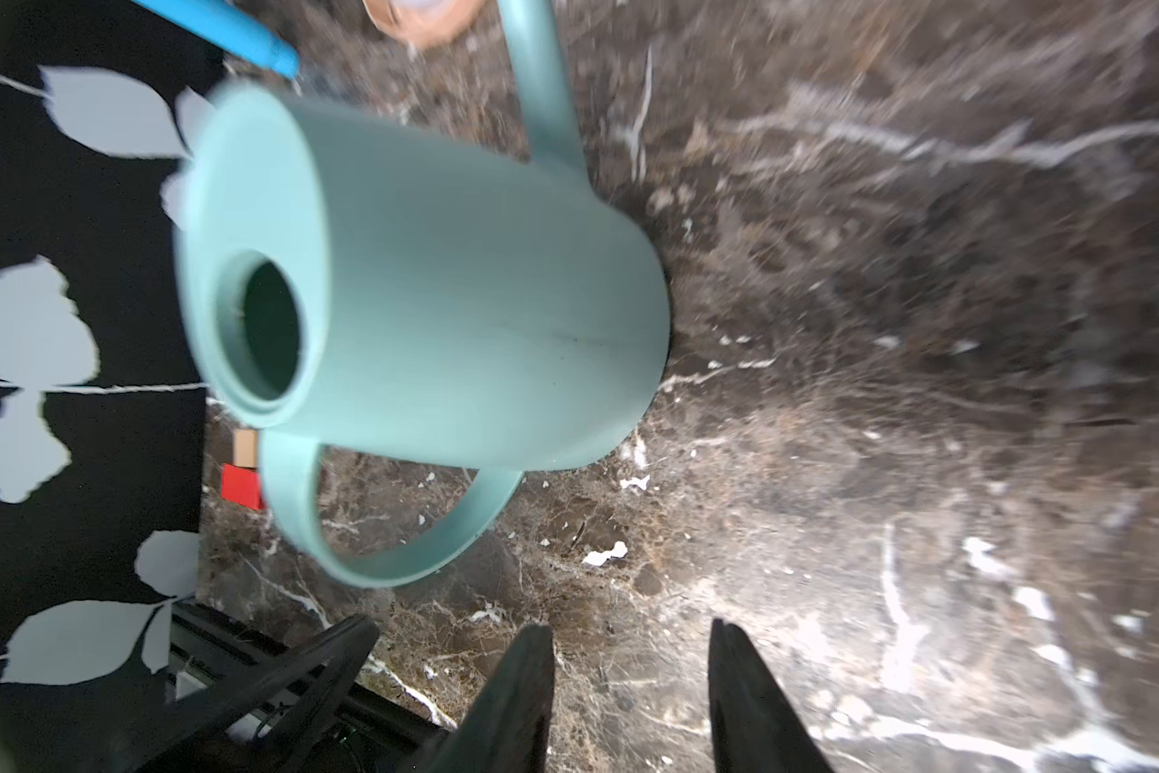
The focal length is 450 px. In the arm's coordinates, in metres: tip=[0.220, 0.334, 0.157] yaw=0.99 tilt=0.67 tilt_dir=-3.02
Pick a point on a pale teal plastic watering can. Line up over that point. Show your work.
Pale teal plastic watering can: pixel (424, 301)
Where the gripper would land: (758, 503)
Gap right in the image ≈ -0.070 m
Gap up in the image ≈ 0.075 m
Image right, in the arm's axes = (cos(yaw), sin(yaw)) = (cos(0.99), sin(0.99)) = (0.549, 0.836)
Image up, in the arm's axes = (-sin(yaw), cos(yaw)) = (-0.836, 0.549)
Move = gap right · image right + gap up · image up = -0.070 · (0.549, 0.836) + 0.075 · (-0.836, 0.549) = (-0.101, -0.017) m
Goal = tip + move = (0.220, 0.334) + (-0.101, -0.017) = (0.119, 0.317) m
Distance to move = √((-0.101)² + (-0.017)²) = 0.102 m
Lined up to begin with (within 0.02 m)? 0.102 ≥ 0.02, so no
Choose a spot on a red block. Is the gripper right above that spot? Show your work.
Red block: pixel (238, 489)
Where the gripper would land: (758, 503)
Gap right in the image ≈ -0.421 m
Gap up in the image ≈ -0.024 m, ignoring height (the point only appears above the landing spot because of the viewpoint)
Image right, in the arm's axes = (cos(yaw), sin(yaw)) = (cos(0.99), sin(0.99)) = (0.549, 0.836)
Image up, in the arm's axes = (-sin(yaw), cos(yaw)) = (-0.836, 0.549)
Move = gap right · image right + gap up · image up = -0.421 · (0.549, 0.836) + (-0.024) · (-0.836, 0.549) = (-0.211, -0.365) m
Goal = tip + move = (0.220, 0.334) + (-0.211, -0.365) = (0.009, -0.031) m
Distance to move = √((-0.211)² + (-0.365)²) = 0.422 m
Lined up (within 0.02 m)? 0.422 ≥ 0.02, so no
